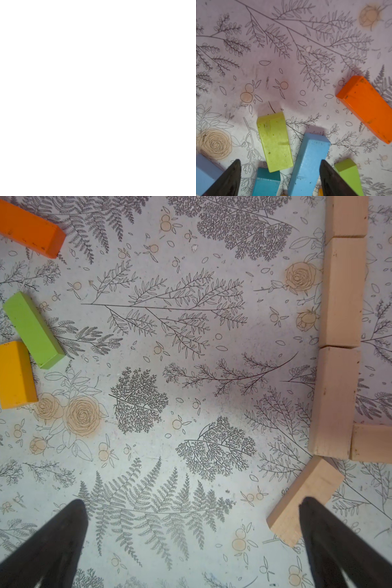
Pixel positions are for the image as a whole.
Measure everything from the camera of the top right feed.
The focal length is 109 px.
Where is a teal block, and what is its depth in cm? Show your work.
Pixel: (266, 181)
Edges: (255, 181), (278, 186)
Span in the image = sqrt((278 - 255)^2 + (186 - 181)^2) = 24 px
Real span ≈ 2.9 cm
Distance = focal length * real span / span in the image = 109 * 2.9 / 24 = 13.2 cm
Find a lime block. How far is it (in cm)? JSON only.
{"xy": [275, 142], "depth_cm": 11.7}
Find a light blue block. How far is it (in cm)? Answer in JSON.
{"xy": [308, 162], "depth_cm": 12.9}
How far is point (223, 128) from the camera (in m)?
0.12
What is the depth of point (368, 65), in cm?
12.0
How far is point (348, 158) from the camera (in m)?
0.15
